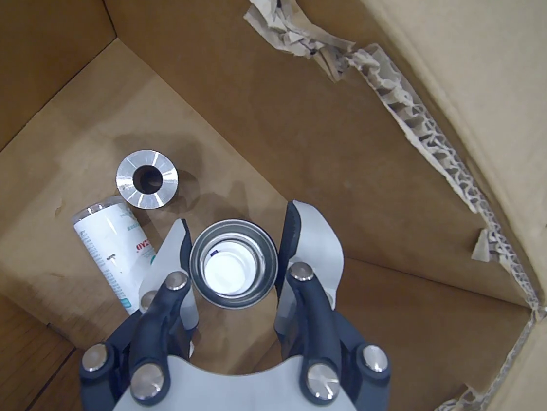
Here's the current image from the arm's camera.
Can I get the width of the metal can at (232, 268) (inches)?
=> 1.5
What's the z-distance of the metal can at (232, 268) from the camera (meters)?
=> 0.103
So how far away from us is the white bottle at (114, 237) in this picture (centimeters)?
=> 17.0
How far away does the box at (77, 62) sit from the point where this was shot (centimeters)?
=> 17.7
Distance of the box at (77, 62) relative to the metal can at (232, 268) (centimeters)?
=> 20.4
